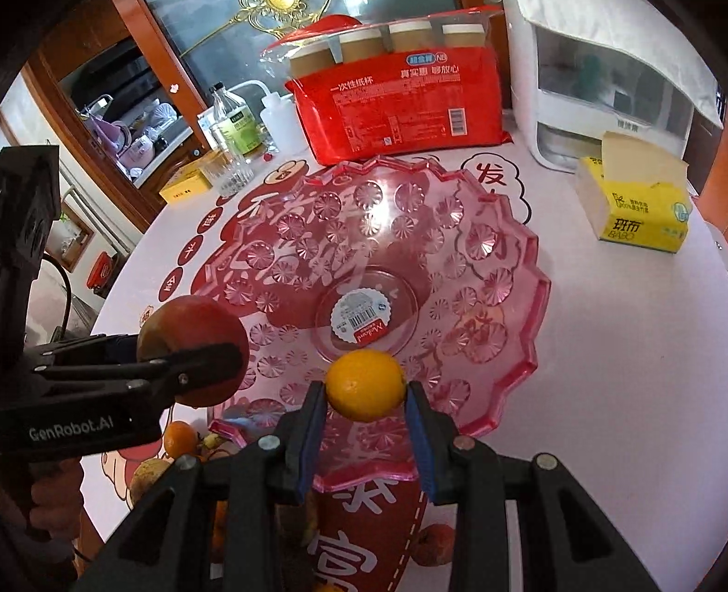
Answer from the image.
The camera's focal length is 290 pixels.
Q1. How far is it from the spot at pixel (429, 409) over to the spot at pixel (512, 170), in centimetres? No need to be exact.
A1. 34 centimetres.

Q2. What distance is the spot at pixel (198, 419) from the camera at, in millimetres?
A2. 233 millimetres.

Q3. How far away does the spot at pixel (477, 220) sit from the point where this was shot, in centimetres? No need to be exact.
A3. 21 centimetres.

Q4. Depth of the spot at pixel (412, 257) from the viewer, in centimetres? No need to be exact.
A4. 26 centimetres.

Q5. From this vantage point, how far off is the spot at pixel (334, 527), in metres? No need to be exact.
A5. 0.16 metres.

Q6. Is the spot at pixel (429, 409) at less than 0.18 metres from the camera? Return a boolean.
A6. True

